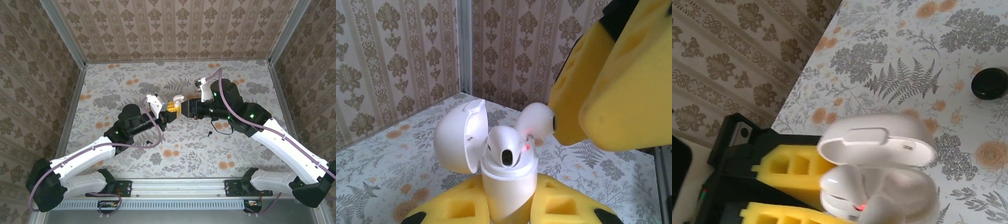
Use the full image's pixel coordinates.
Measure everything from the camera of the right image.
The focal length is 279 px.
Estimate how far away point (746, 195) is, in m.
0.15
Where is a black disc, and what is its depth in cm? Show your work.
Position in the image: (990, 85)
Edges: (990, 68), (990, 100)
Apparent span = 100 - 68 = 32 px
Real span ~ 4.8 cm
Depth = focal length * real span / apparent span = 279 * 4.8 / 32 = 41.9 cm
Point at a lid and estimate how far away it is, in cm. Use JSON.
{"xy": [877, 139], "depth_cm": 9.6}
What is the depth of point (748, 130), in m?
0.17
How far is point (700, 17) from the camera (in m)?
0.60
